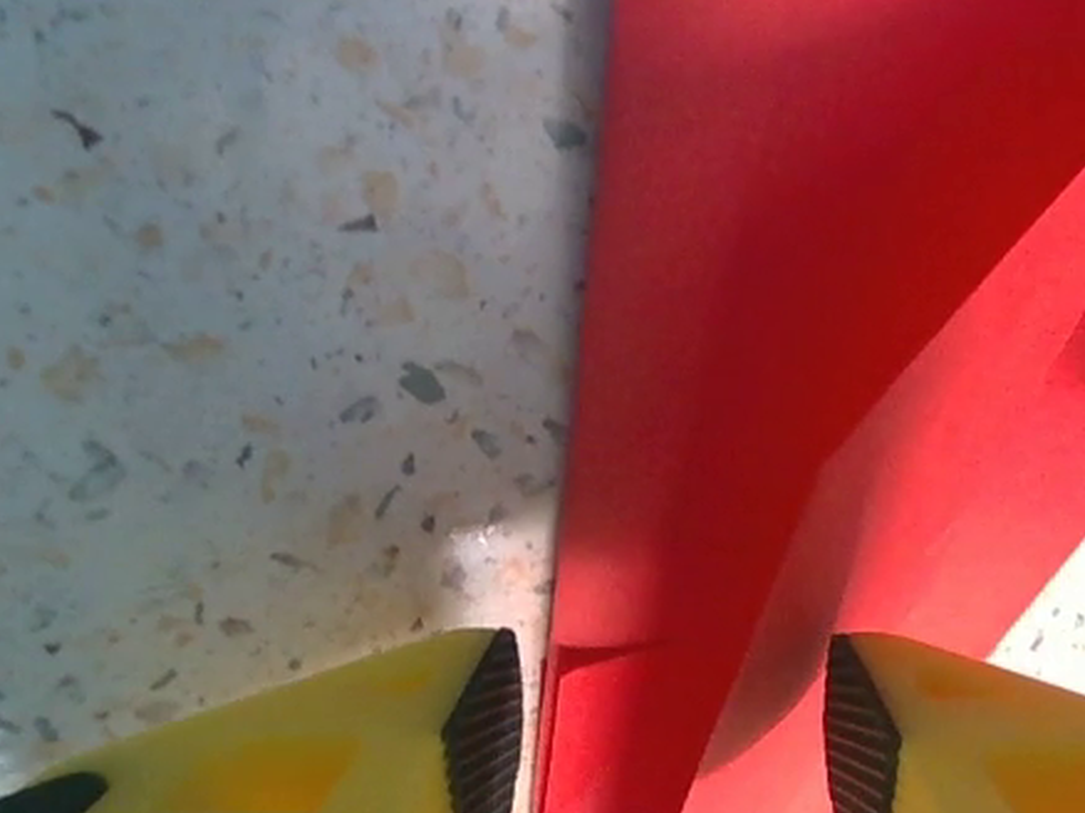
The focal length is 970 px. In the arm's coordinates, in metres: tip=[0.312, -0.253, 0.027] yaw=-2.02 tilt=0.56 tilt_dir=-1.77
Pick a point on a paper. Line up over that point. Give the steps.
Paper: at (858, 226)
Spot straight below the gripper: (600, 596)
Gap right in the image ≈ 0.032 m
Gap up in the image ≈ 0.038 m
Image right, in the arm's axes = (cos(yaw), sin(yaw)) = (cos(-2.02), sin(-2.02)) = (-0.434, -0.901)
Image up, in the arm's axes = (-sin(yaw), cos(yaw)) = (0.901, -0.434)
Move = gap right × image right + gap up × image up = 0.032 × (-0.434, -0.901) + 0.038 × (0.901, -0.434) = (0.020, -0.045) m
Goal = tip + move = (0.312, -0.253) + (0.020, -0.045) = (0.332, -0.298) m
Distance to move = √(0.020² + (-0.045)²) = 0.049 m
Lined up already (within 0.02 m)? 0.049 ≥ 0.02, so no
